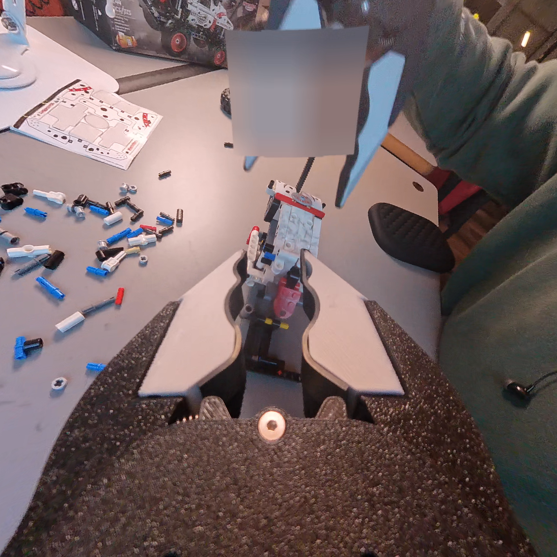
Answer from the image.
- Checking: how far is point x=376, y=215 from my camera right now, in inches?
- Looks like 16.4 inches.
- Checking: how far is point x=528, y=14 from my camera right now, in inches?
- Looks like 138.1 inches.
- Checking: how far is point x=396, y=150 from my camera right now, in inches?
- Looks like 24.7 inches.
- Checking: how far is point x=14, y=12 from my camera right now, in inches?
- Looks like 11.0 inches.
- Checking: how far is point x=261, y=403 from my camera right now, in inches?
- Looks like 8.2 inches.
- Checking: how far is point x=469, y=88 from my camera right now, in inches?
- Looks like 10.4 inches.
